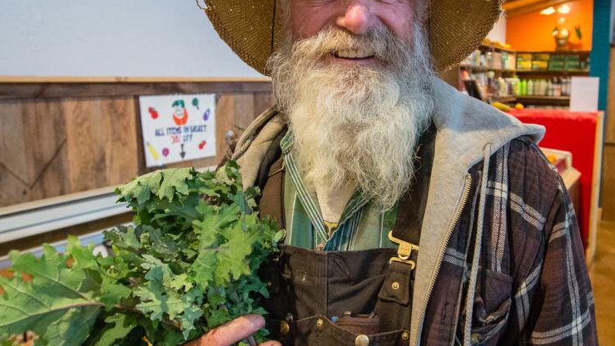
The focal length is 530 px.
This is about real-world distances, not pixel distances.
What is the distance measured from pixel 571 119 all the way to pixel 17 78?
12.7ft

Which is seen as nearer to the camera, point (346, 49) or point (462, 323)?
point (462, 323)

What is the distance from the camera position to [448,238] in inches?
35.6

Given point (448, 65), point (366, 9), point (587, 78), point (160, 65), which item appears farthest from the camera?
point (587, 78)

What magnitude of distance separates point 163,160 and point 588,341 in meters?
2.62

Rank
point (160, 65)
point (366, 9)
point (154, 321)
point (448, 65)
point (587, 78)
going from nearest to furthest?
point (154, 321) → point (366, 9) → point (448, 65) → point (160, 65) → point (587, 78)

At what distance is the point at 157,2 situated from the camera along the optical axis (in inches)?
122

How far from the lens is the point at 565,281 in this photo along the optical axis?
93cm

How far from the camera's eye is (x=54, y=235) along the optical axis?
2.71m

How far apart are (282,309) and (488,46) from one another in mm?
7327

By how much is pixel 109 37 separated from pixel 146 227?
7.06 feet

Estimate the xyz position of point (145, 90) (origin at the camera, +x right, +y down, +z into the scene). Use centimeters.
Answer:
(-84, -44, 303)

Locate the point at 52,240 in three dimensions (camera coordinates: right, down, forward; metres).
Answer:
(-1.16, 0.32, 2.70)

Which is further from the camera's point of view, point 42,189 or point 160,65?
point 160,65

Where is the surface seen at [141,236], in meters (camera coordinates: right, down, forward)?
(-0.28, 0.11, 0.97)

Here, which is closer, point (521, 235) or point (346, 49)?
point (521, 235)

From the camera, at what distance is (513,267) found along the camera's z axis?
0.95 meters

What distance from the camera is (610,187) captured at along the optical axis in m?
6.54

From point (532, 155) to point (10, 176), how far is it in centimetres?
228

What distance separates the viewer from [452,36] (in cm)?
134

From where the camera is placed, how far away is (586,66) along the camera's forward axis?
322 inches

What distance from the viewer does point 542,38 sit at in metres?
9.44

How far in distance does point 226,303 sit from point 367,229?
0.31 metres
